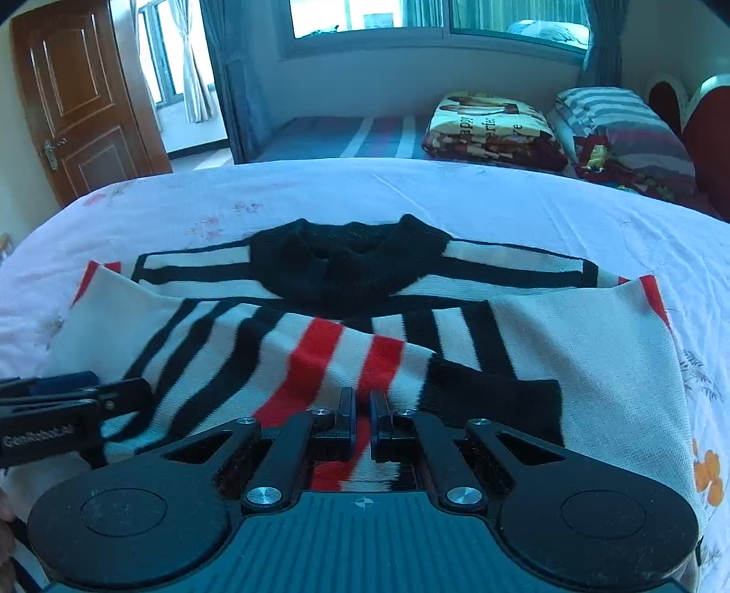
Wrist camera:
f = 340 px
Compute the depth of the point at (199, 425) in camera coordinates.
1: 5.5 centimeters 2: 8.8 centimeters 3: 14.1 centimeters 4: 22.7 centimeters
3
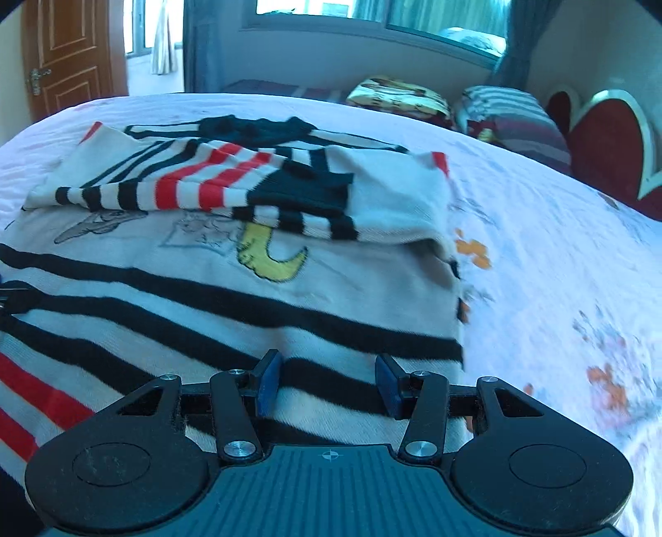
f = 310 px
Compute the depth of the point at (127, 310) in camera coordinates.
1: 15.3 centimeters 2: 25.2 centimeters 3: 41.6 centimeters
1
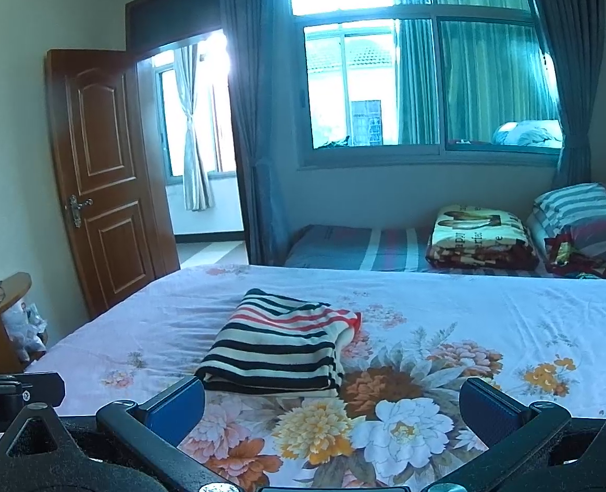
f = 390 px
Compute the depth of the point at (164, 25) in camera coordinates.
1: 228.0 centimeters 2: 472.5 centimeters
1
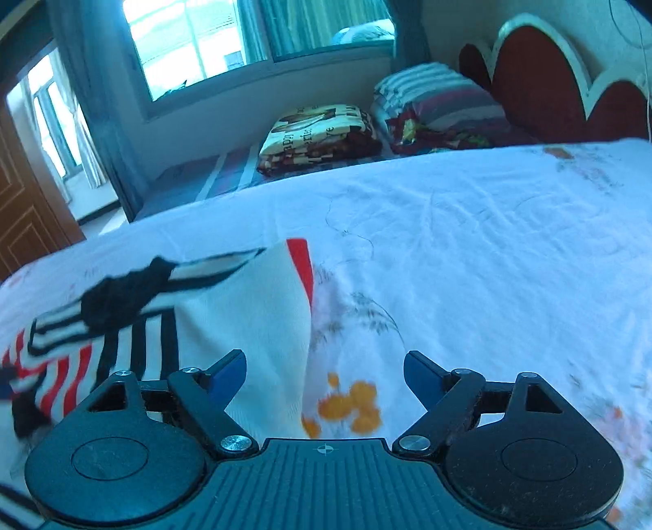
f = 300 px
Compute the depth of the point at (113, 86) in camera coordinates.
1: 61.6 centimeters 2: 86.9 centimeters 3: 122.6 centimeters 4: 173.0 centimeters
3
